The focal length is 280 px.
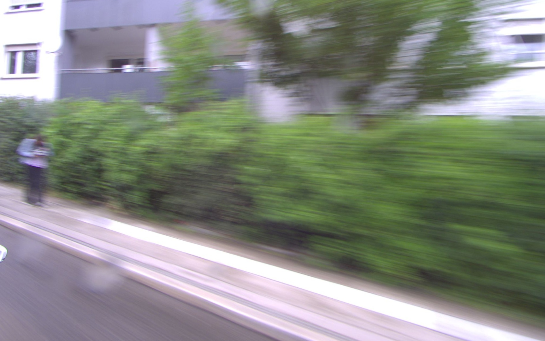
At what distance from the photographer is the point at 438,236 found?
154 inches

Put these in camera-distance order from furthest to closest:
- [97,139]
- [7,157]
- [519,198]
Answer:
[7,157]
[97,139]
[519,198]

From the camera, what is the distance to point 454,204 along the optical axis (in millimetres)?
3790

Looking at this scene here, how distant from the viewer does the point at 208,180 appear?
5.70 m

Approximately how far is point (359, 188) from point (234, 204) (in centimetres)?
244

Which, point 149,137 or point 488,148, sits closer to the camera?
point 488,148

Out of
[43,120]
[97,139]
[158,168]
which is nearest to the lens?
[158,168]

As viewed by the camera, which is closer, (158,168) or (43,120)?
(158,168)

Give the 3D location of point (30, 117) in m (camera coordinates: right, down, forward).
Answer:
(-7.05, -1.47, 8.35)

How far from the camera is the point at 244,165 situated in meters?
5.30

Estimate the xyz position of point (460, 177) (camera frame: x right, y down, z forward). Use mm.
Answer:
(2413, 91, 3637)

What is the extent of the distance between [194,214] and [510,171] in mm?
5806

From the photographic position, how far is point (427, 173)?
3.83 metres

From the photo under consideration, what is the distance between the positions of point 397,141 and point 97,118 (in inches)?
261

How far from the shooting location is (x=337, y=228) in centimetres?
423

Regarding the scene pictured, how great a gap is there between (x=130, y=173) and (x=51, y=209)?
1967 mm

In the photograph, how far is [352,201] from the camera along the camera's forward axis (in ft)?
13.5

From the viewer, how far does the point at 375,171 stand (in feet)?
14.2

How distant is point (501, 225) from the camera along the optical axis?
360 cm

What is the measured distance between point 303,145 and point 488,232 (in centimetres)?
270

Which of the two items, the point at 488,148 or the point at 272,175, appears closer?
the point at 488,148

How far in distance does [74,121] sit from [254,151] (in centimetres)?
532

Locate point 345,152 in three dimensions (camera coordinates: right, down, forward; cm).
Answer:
(112, -27, 438)
